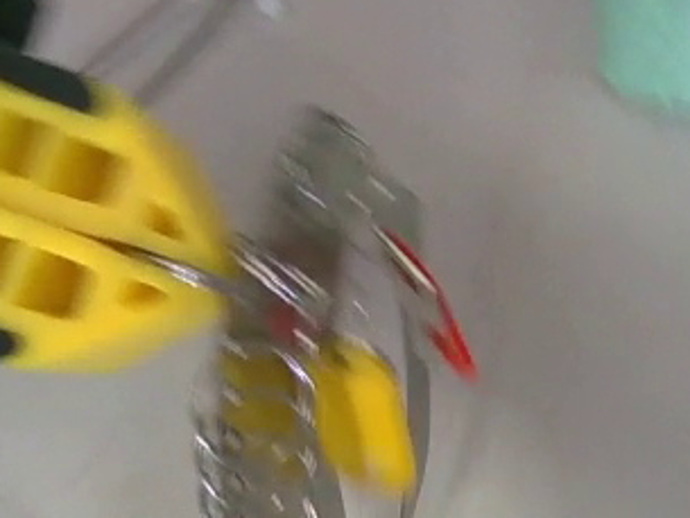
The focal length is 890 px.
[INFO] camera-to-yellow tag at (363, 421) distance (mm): 173
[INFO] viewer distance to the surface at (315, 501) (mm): 171
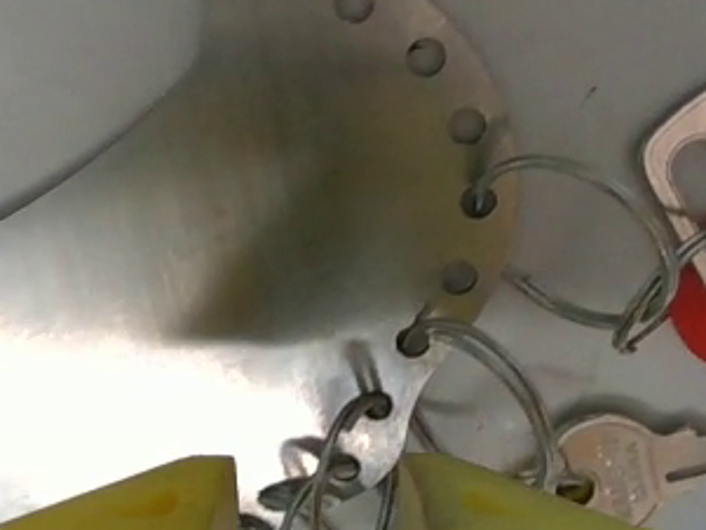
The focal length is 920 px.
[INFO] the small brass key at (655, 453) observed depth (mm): 126
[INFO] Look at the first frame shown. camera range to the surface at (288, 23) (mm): 489
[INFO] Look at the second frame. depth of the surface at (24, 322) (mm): 112
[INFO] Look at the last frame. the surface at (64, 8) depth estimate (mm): 95
